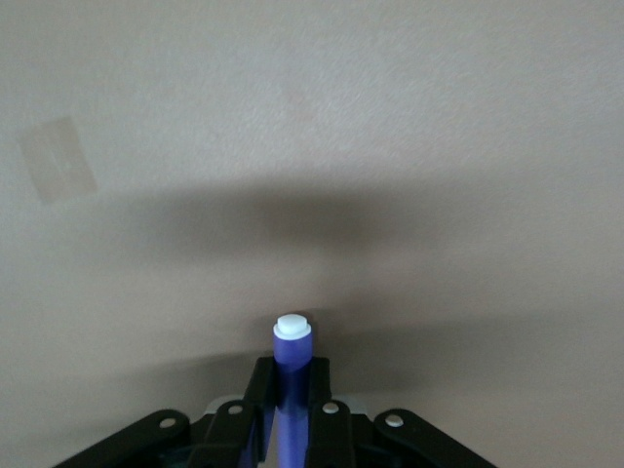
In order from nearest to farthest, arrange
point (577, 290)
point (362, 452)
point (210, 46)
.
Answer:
1. point (362, 452)
2. point (210, 46)
3. point (577, 290)

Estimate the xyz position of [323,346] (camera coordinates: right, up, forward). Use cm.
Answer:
(0.3, -4.5, 15.8)

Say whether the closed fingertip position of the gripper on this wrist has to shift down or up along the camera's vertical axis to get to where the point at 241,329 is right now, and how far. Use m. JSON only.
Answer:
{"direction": "up", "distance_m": 0.025}

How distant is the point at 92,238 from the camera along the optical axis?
14.7 centimetres

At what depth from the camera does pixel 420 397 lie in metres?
0.163

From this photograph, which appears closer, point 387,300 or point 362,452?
point 362,452

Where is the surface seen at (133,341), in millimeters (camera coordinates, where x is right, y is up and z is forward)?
(-76, -43, 156)

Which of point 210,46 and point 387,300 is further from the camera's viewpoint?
point 387,300

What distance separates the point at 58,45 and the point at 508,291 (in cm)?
19.4

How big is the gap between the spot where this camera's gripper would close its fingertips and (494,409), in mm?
90

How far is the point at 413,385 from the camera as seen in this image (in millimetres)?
162

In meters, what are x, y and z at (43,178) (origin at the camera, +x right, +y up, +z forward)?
(-0.103, 0.023, 0.142)

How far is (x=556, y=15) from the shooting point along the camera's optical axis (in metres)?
0.133

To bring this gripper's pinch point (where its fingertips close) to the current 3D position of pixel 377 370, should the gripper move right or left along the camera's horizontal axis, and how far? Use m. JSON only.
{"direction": "right", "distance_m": 0.037}

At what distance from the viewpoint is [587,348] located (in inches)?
6.28

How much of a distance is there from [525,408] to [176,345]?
153mm

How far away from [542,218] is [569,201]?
0.040 ft

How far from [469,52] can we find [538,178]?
2.15 inches

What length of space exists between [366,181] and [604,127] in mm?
92

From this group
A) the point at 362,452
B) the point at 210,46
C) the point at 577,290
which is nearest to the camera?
the point at 362,452

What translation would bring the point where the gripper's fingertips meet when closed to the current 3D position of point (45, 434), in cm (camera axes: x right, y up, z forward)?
(-10.8, -2.4, 0.0)

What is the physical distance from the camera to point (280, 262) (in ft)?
0.493

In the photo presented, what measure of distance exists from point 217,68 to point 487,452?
0.649 ft

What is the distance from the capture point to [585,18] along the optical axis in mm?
133

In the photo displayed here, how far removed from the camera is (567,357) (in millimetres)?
160

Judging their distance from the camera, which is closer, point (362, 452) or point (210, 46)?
point (362, 452)

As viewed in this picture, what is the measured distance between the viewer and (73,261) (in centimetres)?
14.9
